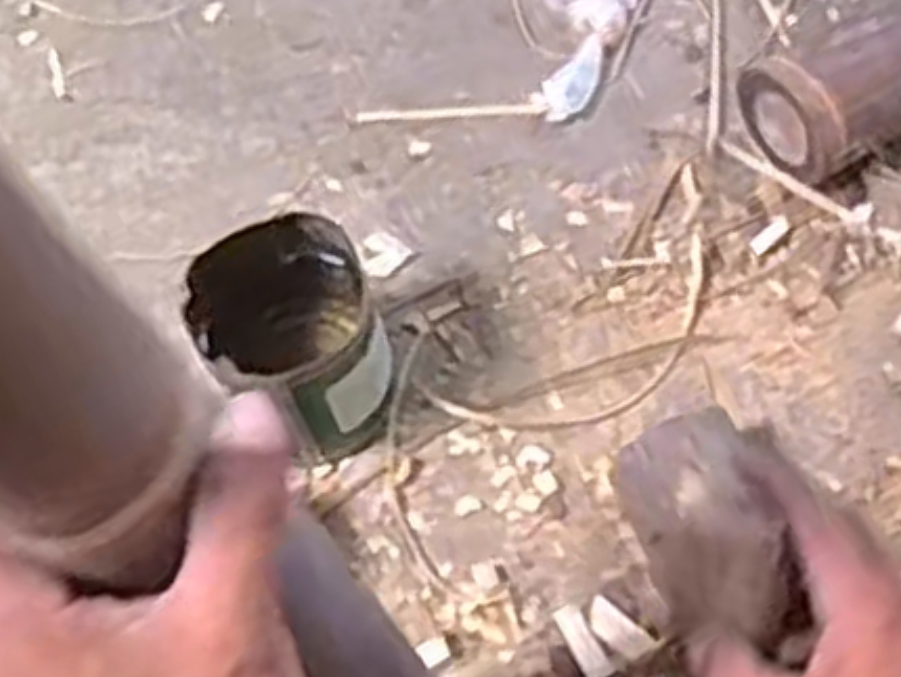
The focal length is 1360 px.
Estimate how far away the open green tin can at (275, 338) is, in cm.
78.4
